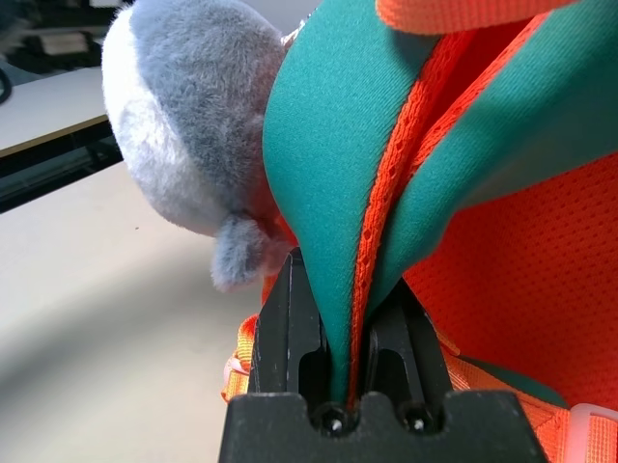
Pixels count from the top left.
For my depth test, please say which of pixel (70, 257) and pixel (259, 367) is the farther object. Answer in JSON.
Answer:
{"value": "pixel (70, 257)"}
I want to know how far pixel (160, 422) is from the camera. Measure in meters. Answer in JSON.
Answer:
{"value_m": 0.260}
Which is further off, pixel (202, 438) or pixel (301, 293)? Answer in JSON.
Answer:
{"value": "pixel (202, 438)"}
What's the camera's distance to pixel (373, 168) (meters)? Answer in JSON.
Answer:
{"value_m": 0.074}
Where along the depth axis is pixel (406, 207), counting from the camera (meters)? Answer in JSON.
Answer:
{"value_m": 0.074}
If I drew a straight line from pixel (406, 207) to pixel (301, 293), how long would it be (meters)? Answer in JSON.
Answer:
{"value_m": 0.035}
